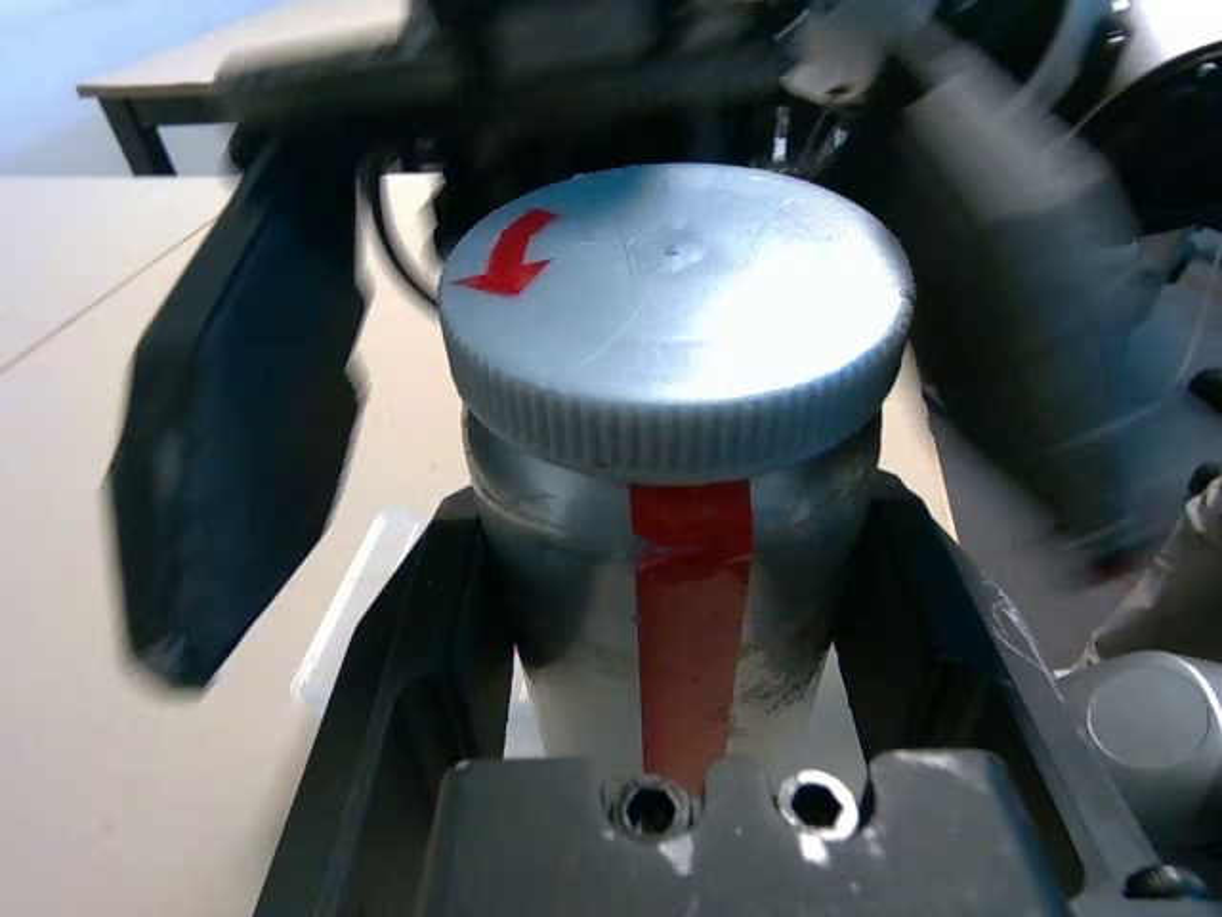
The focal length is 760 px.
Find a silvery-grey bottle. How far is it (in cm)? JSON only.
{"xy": [676, 335], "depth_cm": 8.3}
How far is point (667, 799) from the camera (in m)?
0.068
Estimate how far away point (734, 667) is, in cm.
10.7
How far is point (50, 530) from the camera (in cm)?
36.8
